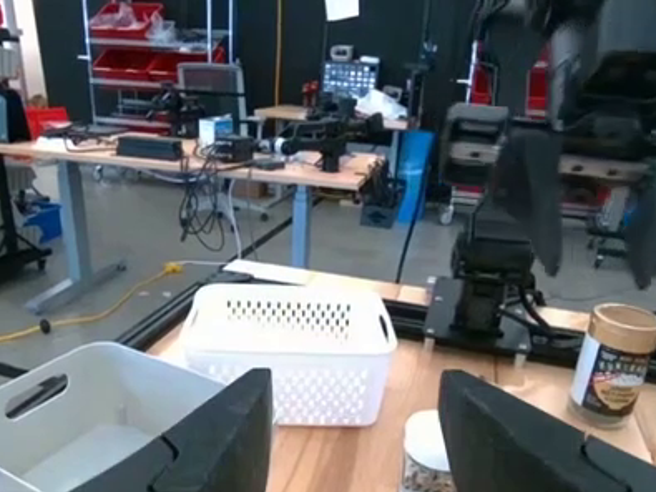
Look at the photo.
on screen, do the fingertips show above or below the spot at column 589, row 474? above
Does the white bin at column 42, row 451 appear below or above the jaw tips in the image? below
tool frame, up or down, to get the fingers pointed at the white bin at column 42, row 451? down
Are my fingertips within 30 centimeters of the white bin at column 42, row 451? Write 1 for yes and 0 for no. 0
